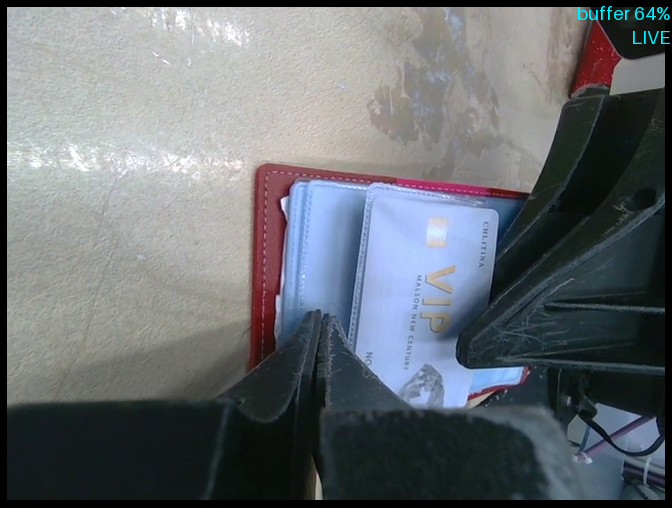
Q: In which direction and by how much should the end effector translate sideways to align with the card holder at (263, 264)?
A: Left by 2.0 cm.
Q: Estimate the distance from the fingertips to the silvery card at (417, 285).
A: 3.9 cm.
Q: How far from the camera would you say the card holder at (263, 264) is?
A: 14.4 cm.
